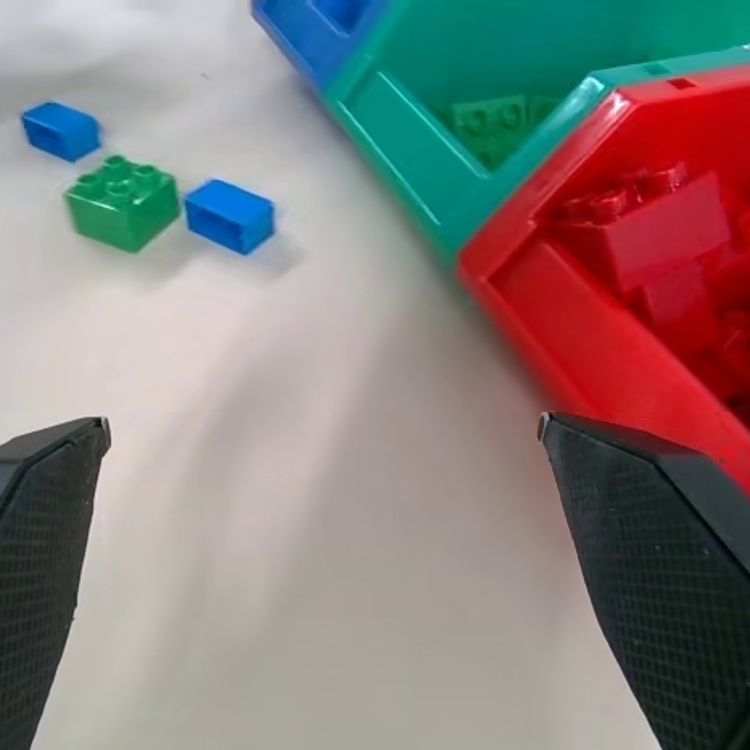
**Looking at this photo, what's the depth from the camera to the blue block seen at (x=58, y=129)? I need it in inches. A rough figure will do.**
The camera is 11 inches from the blue block seen at (x=58, y=129).

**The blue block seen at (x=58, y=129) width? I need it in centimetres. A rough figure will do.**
About 2 centimetres across.

